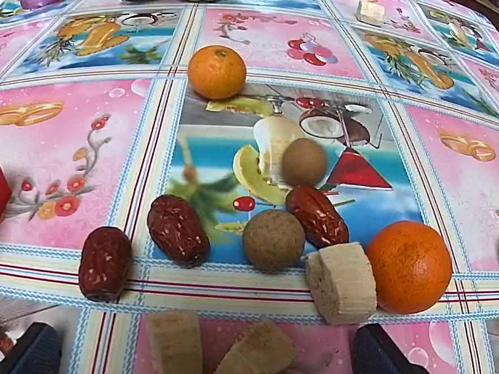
To find the orange at (407, 253) in a copy of this photo flipped top-to-bottom, should you look on the left or right?
A: left
B: right
Answer: B
If the image is given a quarter turn clockwise, would the dark date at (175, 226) end up below or above the orange at (407, 253)?
A: below
B: above
Answer: B
